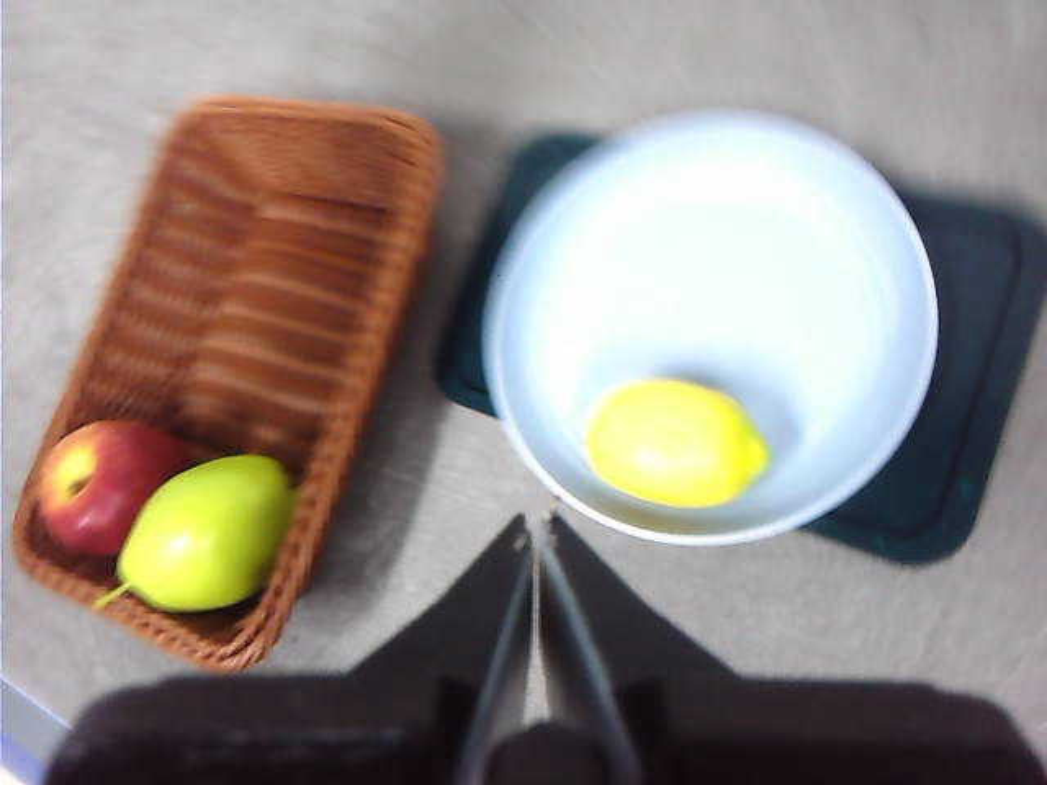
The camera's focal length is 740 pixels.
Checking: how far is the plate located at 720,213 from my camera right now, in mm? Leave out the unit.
359
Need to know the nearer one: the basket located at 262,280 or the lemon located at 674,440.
lemon
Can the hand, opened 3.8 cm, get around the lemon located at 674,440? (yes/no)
no
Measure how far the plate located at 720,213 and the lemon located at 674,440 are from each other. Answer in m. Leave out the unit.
0.129
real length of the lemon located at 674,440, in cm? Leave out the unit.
7.4
